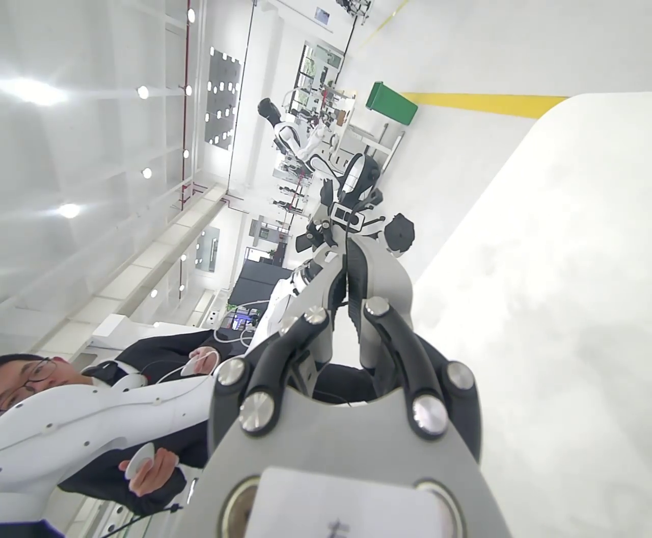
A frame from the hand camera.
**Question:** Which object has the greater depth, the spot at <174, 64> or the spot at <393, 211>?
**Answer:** the spot at <174, 64>

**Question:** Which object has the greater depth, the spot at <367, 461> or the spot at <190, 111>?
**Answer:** the spot at <190, 111>

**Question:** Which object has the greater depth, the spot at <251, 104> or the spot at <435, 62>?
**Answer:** the spot at <251, 104>

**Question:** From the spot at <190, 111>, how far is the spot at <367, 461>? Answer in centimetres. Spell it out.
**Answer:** eight hundred eleven centimetres

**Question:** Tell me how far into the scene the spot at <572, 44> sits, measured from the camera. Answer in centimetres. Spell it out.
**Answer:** one hundred five centimetres

